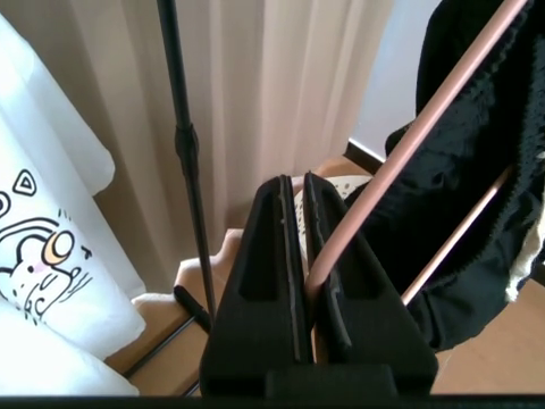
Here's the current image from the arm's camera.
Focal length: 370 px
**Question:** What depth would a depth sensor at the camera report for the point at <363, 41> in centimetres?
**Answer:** About 127cm

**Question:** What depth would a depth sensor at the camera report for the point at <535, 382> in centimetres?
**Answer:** About 114cm

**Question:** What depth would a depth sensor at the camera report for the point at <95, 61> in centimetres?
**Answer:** About 56cm

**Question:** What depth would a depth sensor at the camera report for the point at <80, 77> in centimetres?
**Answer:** About 56cm

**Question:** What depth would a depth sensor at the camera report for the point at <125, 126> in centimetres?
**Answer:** About 69cm

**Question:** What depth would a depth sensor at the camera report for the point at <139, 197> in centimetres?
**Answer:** About 83cm

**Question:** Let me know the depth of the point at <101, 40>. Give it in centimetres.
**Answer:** About 55cm

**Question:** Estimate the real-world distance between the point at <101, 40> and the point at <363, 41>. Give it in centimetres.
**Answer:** About 97cm

